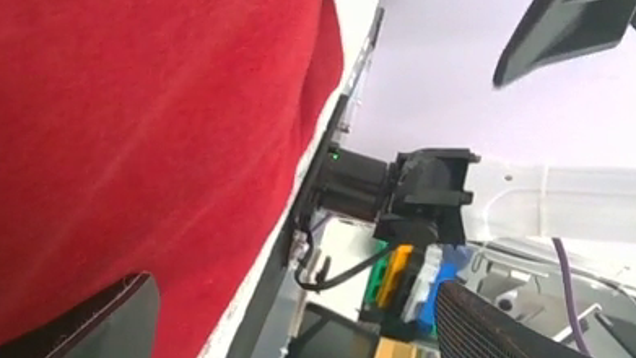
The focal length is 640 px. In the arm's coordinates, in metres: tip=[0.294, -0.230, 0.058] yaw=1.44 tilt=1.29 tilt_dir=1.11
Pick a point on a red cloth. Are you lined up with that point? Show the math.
Red cloth: pixel (64, 38)
Spot straight below the gripper: (140, 243)
Gap right in the picture ~ 0.011 m, after correcting for the viewing angle (in raw pixels, the point is left of the landing spot)
Gap up in the picture ~ 0.066 m
Picture right, in the arm's axes = (cos(yaw), sin(yaw)) = (cos(1.44), sin(1.44)) = (0.130, 0.991)
Picture up, in the arm's axes = (-sin(yaw), cos(yaw)) = (-0.991, 0.130)
Move = gap right * picture right + gap up * picture up = 0.011 * (0.130, 0.991) + 0.066 * (-0.991, 0.130) = (-0.064, 0.019) m
New position = tip + move = (0.294, -0.230) + (-0.064, 0.019) = (0.230, -0.211) m
Distance to move = sqrt((-0.064)**2 + 0.019**2) = 0.067 m
Lined up (within 0.02 m)? 0.067 >= 0.02, so no
